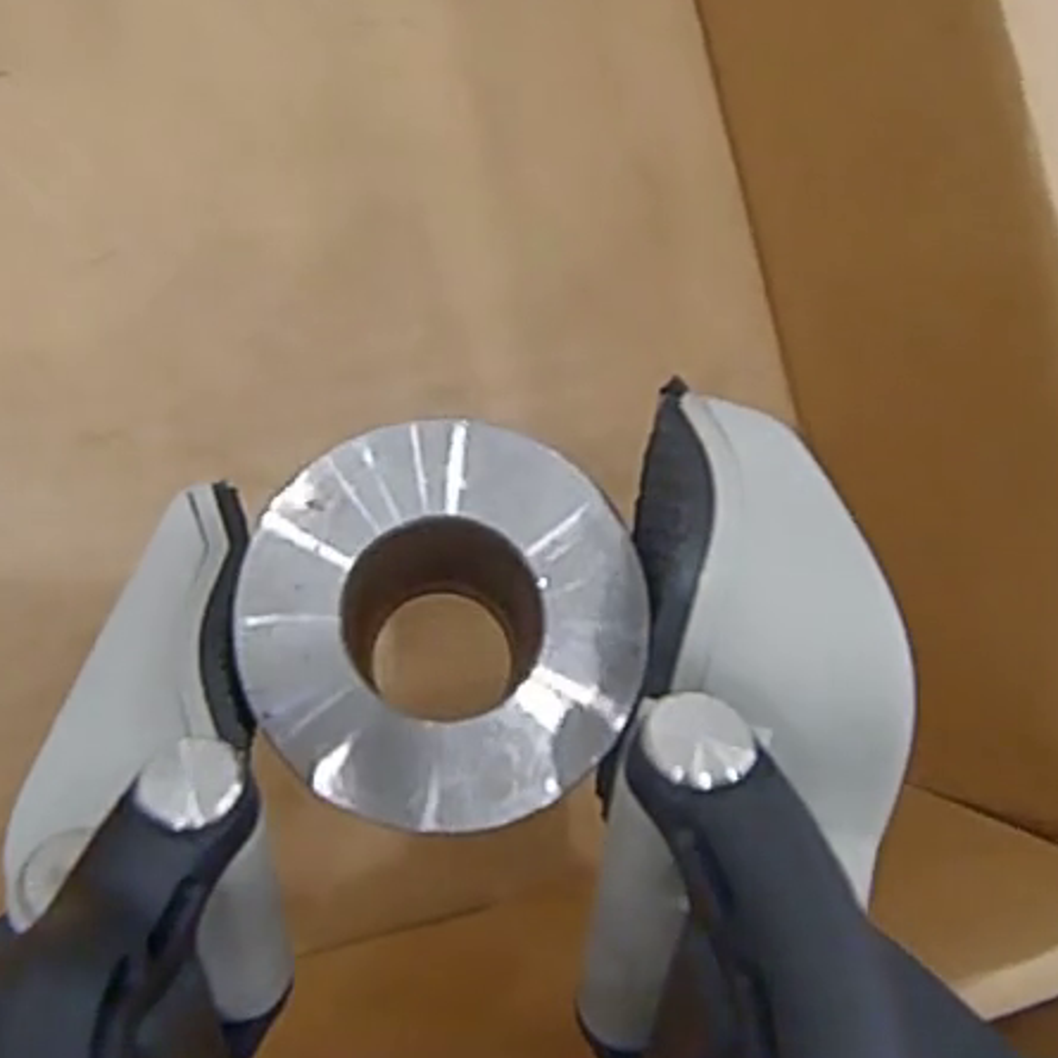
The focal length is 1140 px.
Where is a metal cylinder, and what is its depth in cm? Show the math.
Position in the image: (495, 488)
Edges: (441, 419), (441, 833)
Size in pixels = 833 - 419 = 414 px
Physical size ≈ 4.1 cm
Depth = focal length · physical size / size in pixels = 1140 · 4.1 / 414 = 11.3 cm
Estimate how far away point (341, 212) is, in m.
0.19
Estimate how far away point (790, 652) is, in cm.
10.0
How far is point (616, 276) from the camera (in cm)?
19.3
